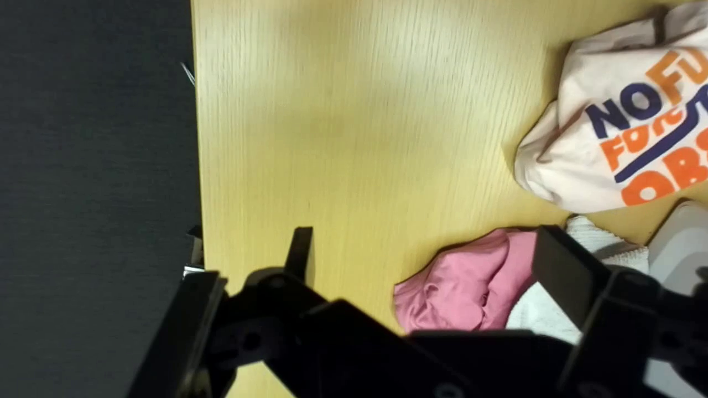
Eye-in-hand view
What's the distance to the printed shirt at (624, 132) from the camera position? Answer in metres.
around 0.403 metres
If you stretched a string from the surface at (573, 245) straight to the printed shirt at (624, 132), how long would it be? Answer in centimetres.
around 33.5 centimetres
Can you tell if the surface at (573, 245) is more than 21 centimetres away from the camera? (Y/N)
N
